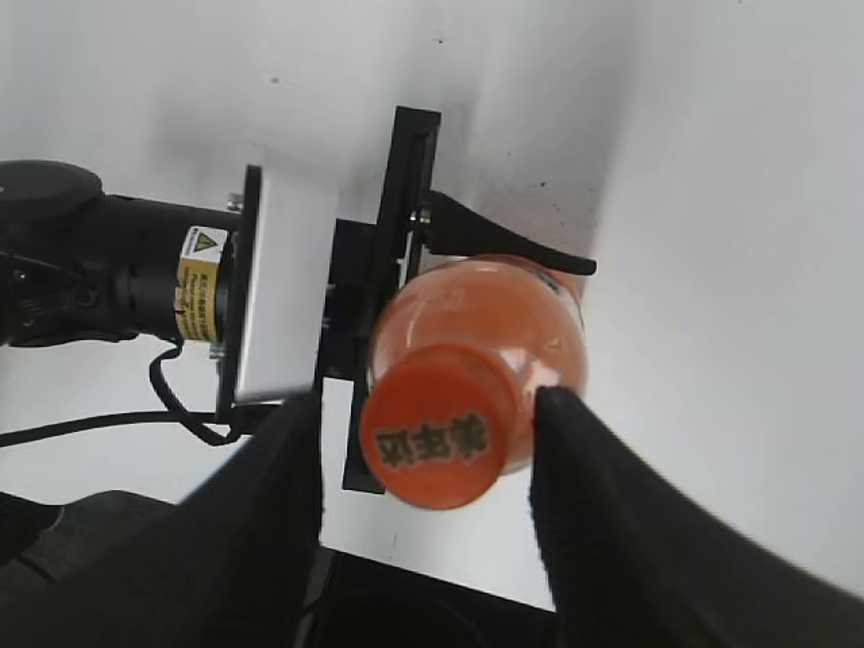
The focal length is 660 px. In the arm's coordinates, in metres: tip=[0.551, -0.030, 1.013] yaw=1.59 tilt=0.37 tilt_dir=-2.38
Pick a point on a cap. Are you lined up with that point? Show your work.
Cap: at (435, 435)
Going straight down, the gripper lands at: (428, 439)
Offset right in the image ≈ 0.002 m
Offset up in the image ≈ 0.001 m
Image right, in the arm's axes = (cos(yaw), sin(yaw)) = (cos(1.59), sin(1.59)) = (-0.019, 1.000)
Image up, in the arm's axes = (-sin(yaw), cos(yaw)) = (-1.000, -0.019)
Move = offset right · image right + offset up · image up = 0.002 · (-0.019, 1.000) + 0.001 · (-1.000, -0.019) = (-0.001, 0.002) m
Target = tip + move = (0.551, -0.030) + (-0.001, 0.002) = (0.550, -0.028) m
Length of the move = √((-0.001)² + 0.002²) = 0.002 m
Lined up (within 0.02 m)? 0.002 < 0.02, so yes
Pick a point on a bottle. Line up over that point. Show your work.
Bottle: at (527, 317)
Going straight down, the gripper lands at: (428, 439)
Offset right in the image ≈ 0.014 m
Offset up in the image ≈ 0.016 m
Image right, in the arm's axes = (cos(yaw), sin(yaw)) = (cos(1.59), sin(1.59)) = (-0.019, 1.000)
Image up, in the arm's axes = (-sin(yaw), cos(yaw)) = (-1.000, -0.019)
Move = offset right · image right + offset up · image up = 0.014 · (-0.019, 1.000) + 0.016 · (-1.000, -0.019) = (-0.016, 0.014) m
Target = tip + move = (0.551, -0.030) + (-0.016, 0.014) = (0.535, -0.016) m
Length of the move = √((-0.016)² + 0.014²) = 0.021 m
Lined up before the move (within 0.02 m)? 0.021 ≥ 0.02, so no
